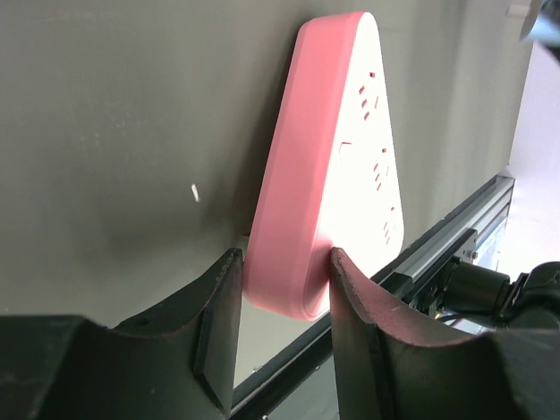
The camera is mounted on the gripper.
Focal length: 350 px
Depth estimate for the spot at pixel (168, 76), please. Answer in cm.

The camera is 12.5 cm from the spot at pixel (168, 76).

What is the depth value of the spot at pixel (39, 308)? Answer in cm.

Approximately 11.2 cm.

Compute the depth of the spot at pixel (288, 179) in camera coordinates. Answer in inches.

Somewhere near 5.6 in.

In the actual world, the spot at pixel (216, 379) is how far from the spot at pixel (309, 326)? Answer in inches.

Around 6.2 in, point to point.

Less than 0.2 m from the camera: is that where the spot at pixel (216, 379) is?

Yes

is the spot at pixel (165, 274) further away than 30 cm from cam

No

